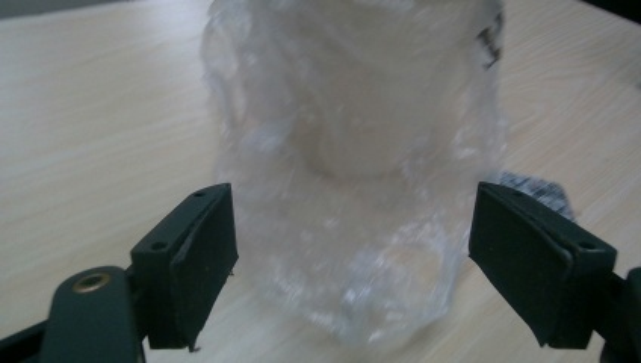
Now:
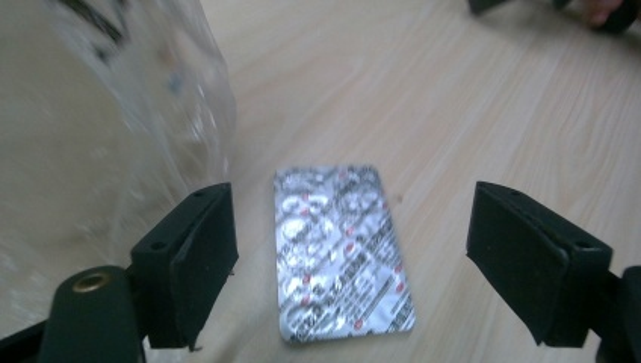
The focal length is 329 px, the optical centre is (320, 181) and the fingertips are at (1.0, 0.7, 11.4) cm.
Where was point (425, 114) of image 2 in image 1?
[601, 157]
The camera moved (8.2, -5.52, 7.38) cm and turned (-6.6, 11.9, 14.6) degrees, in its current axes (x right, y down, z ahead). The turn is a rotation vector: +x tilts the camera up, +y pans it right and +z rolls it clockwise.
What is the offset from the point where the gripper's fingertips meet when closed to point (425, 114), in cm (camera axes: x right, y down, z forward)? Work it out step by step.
In image 1: (601, 157)
Lens distortion: small
With the camera's turn undone = (601, 157) rotated by (6.6, -11.9, -14.6) degrees = (488, 70)
Parallax in x = 488 - 425 = 63 px
Pixels from centre = 488 - 320 = 168 px
Depth = (focal length × move right - pixels from centre × move ahead) / parallax = (329 × 8.2 - 168 × 7.38) / 63 = (2697.8 - 1239.84) / 63 = 1457.96 / 63 = 23.1 cm
Right of the camera = (x - centre x) × depth / focal length = (425 - 320) × 23.1 / 329 = 7.4 cm
Down from the camera = (y - centre y) × depth / focal length = (114 - 181) × 23.1 / 329 = -4.7 cm
From the fingertips = (right, down, depth) - fingertips = (7.4, -4.7, 23.1) - (1.0, 0.7, 11.4) = (6.4, -5.4, 11.7) cm
Between the fingers? no
